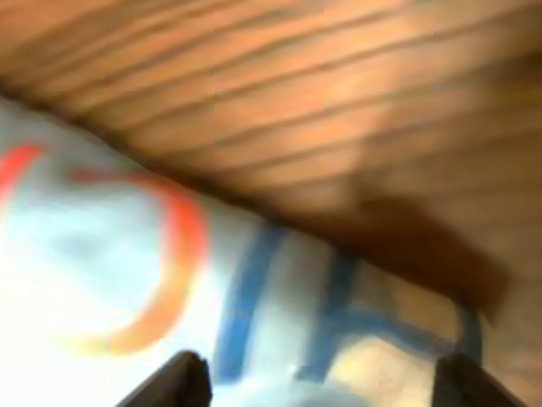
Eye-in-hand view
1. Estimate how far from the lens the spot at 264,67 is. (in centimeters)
About 15 centimeters.
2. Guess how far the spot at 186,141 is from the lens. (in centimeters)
About 16 centimeters.
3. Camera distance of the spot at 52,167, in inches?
About 6 inches.
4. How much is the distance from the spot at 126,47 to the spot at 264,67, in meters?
About 0.04 meters.
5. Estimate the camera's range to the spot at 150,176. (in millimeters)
About 168 millimeters.
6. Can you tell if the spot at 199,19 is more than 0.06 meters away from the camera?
Yep.
